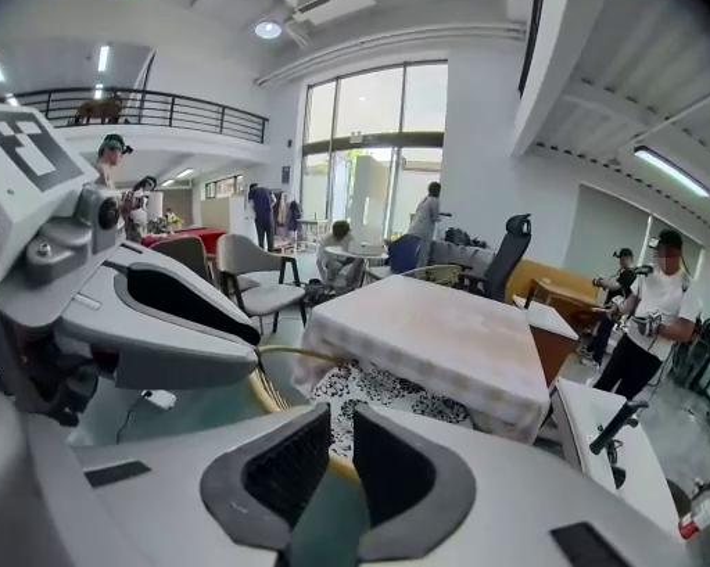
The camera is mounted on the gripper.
Next: depth of the spot at (458, 187) minus depth of the table at (434, 336). Measure in metres. Answer in JSON.

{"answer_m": 2.80}

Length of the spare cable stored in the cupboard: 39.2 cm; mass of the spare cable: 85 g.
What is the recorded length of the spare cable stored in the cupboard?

The recorded length of the spare cable is 39.2 cm.

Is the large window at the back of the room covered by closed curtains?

No, it is uncovered.

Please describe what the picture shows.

The picture shows a spacious indoor room with a tall window, a cloth-covered table, assorted chairs and several people, viewed from behind grey and black gripper parts.

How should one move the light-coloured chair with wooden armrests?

Grasp it firmly by both sides of its frame and lift it slightly rather than dragging it across the floor.

Which has the larger distance to the camera, the spot at (479, 140) or the spot at (479, 374)? Answer in JSON.

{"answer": "spot at (479, 140)"}

